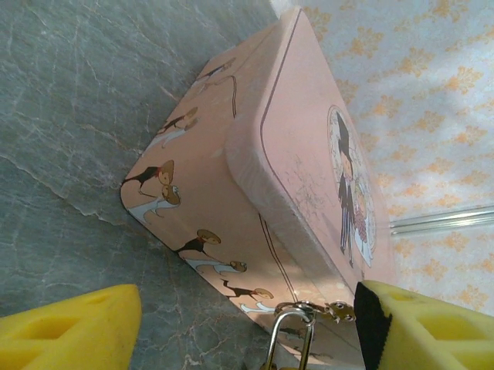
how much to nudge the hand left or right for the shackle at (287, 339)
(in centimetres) 3.2 to the right
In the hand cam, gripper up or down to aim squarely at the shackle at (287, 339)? down
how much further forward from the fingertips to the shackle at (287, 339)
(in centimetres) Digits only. 9.2
